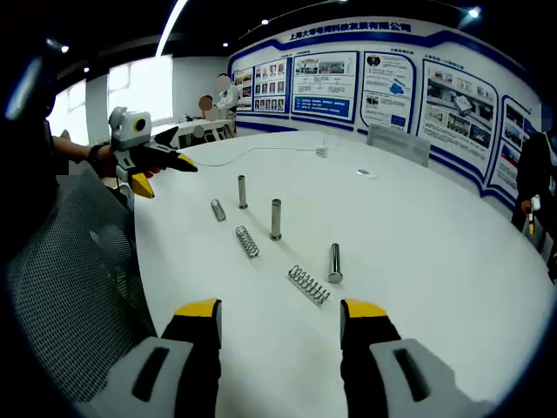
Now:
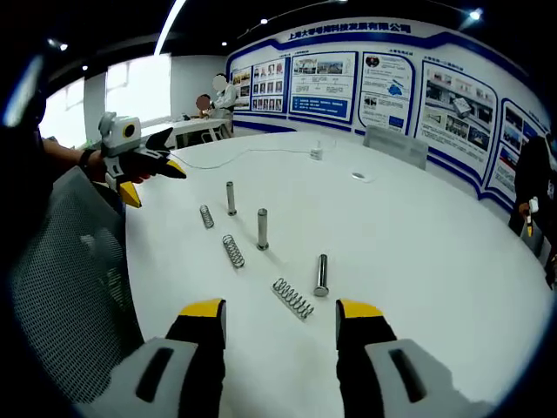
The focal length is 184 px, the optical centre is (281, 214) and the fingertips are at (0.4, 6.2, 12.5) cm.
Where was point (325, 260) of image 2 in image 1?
[337, 249]
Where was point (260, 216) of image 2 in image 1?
[274, 206]
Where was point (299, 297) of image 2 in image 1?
[315, 283]
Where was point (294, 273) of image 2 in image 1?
[308, 261]
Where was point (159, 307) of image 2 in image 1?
[170, 299]
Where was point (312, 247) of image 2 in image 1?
[324, 238]
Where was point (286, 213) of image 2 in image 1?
[296, 207]
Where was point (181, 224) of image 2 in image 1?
[191, 218]
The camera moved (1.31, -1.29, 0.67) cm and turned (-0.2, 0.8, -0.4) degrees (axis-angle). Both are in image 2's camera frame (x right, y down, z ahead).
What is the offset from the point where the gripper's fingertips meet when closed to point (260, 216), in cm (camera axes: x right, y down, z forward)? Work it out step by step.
Match in image 1: (274, 206)
Lens distortion: small
Corrected for the turn = (274, 206) rotated by (0.2, -0.8, 0.4) degrees = (271, 205)
Disparity in x = 271 - 260 = 11 px
Pixels from centre = 271 - 281 = -10 px
Depth = (focal length × move right - pixels from centre × move ahead) / disparity = (184 × 1.31 - (-10) × 0.67) / 11 = (241.04 - (-6.7)) / 11 = 247.74 / 11 = 22.5 cm
Right of the camera = (x - centre x) × depth / focal length = (260 - 281) × 22.5 / 184 = -2.6 cm
Down from the camera = (y - centre y) × depth / focal length = (216 - 214) × 22.5 / 184 = 0.2 cm
From the fingertips = (right, down, depth) - fingertips = (-2.6, 0.2, 22.5) - (0.4, 6.2, 12.5) = (-3.0, -6.0, 10.0) cm
Between the fingers? no
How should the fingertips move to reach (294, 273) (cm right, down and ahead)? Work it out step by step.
Match in image 1: (308, 261)
Lens distortion: small
Corrected for the turn = (308, 261) rotated by (0.2, -0.8, 0.4) degrees = (305, 260)
Disparity in y = 260 - 273 = -13 px
Pixels from centre = 260 - 214 = 46 px
Depth = (focal length × move down - pixels from centre × move ahead) / disparity = (184 × (-1.29) - 46 × 0.67) / (-13) = (-237.36 - 30.82) / (-13) = -268.18 / (-13) = 20.6 cm
Right of the camera ≈ 1.5 cm
Down from the camera ≈ 6.8 cm
From the fingertips = (right, down, depth) - fingertips = (1.5, 6.8, 20.6) - (0.4, 6.2, 12.5) = (1.1, 0.6, 8.1) cm
Between the fingers? no
